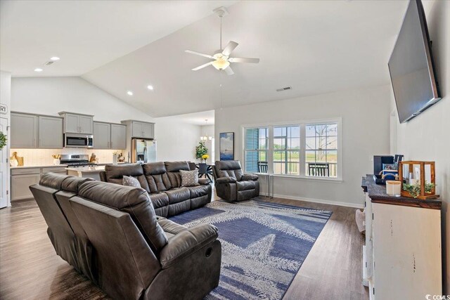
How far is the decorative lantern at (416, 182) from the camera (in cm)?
146.6
